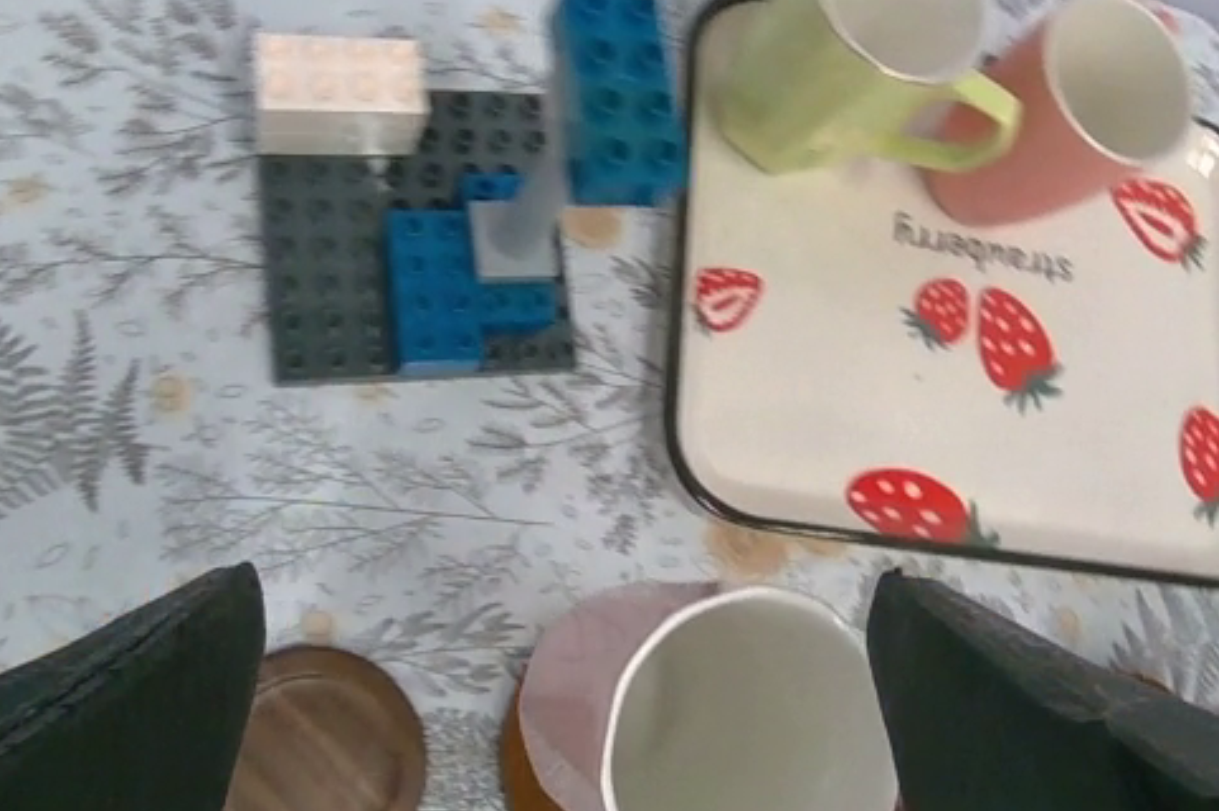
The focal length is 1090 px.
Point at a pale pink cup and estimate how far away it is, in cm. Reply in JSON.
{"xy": [1093, 72], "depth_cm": 50.2}
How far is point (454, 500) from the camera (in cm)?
45.4
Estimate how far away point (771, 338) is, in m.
0.512
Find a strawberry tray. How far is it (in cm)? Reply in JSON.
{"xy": [974, 394], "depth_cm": 54.4}
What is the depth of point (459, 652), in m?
0.443
